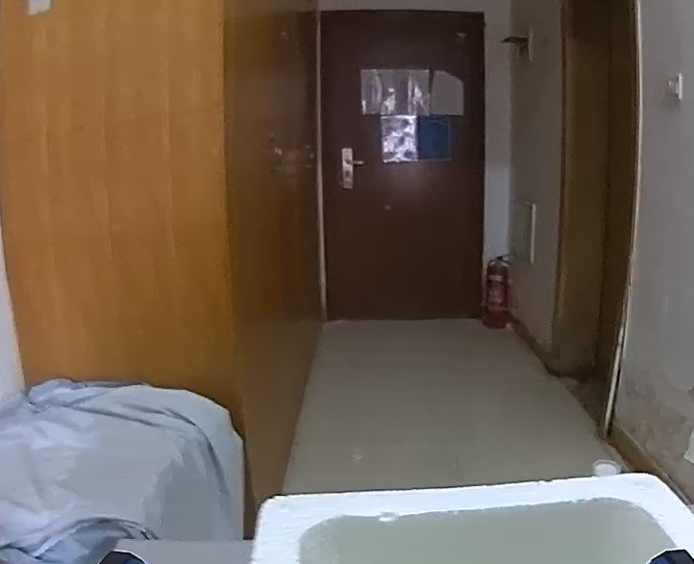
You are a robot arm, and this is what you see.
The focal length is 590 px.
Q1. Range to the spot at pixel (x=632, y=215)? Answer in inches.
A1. Approx. 77.7 inches

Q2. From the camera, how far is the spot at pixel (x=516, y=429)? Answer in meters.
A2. Approx. 2.268 meters

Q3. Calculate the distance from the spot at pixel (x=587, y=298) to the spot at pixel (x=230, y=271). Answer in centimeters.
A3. Approx. 198.8 centimeters

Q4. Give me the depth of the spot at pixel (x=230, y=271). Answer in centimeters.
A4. Approx. 130.1 centimeters

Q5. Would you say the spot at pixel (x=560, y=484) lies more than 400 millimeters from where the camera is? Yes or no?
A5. No

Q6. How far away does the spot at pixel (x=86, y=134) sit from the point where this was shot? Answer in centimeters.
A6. Approx. 123.2 centimeters

